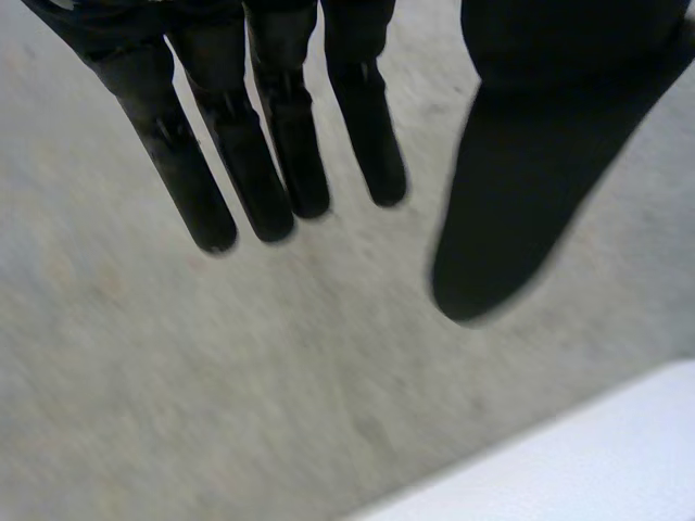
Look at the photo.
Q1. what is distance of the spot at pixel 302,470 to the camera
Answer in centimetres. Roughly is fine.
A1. 59 centimetres

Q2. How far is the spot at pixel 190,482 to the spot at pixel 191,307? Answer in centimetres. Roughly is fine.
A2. 23 centimetres

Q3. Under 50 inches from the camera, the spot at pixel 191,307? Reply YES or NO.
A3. YES

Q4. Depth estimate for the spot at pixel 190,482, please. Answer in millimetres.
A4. 546 millimetres

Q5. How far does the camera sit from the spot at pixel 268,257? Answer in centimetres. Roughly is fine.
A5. 62 centimetres

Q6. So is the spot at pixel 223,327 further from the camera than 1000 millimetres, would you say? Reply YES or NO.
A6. NO

